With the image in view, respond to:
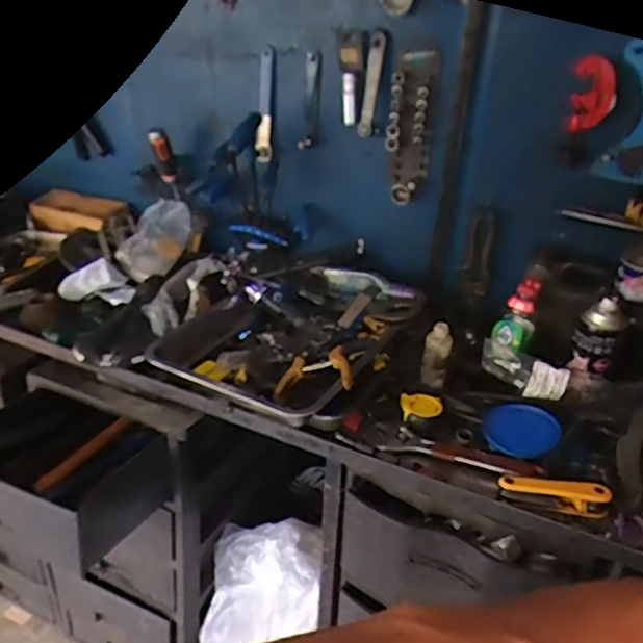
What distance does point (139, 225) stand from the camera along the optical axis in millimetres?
1286

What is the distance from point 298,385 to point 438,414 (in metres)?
0.207

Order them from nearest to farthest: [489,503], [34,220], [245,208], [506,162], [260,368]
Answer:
[489,503], [260,368], [506,162], [245,208], [34,220]

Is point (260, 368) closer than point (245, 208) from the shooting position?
Yes

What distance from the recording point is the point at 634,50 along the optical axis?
35.97 inches

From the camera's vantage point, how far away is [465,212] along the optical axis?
3.488ft

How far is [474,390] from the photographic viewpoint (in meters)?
0.974

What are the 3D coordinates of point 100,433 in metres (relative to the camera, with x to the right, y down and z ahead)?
(-0.416, 0.211, 1.182)

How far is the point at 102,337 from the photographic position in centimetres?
100.2

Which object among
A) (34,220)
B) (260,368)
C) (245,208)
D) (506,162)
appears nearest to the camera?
(260,368)

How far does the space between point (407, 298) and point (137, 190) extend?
65.5 centimetres

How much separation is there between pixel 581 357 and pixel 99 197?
3.438ft

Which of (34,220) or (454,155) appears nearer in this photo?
(454,155)

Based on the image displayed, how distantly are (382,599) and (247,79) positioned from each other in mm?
912

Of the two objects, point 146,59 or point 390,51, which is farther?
point 146,59

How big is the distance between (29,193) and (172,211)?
0.369m

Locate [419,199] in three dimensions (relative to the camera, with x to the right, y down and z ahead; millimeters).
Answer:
(172, -213, 1096)

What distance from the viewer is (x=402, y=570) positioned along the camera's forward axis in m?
0.881

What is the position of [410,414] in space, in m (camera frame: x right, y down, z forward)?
(0.129, 0.135, 0.908)

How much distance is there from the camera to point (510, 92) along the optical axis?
95.8 centimetres

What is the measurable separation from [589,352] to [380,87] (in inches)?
20.87

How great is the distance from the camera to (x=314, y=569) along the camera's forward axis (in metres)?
1.141

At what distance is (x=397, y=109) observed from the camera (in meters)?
1.020
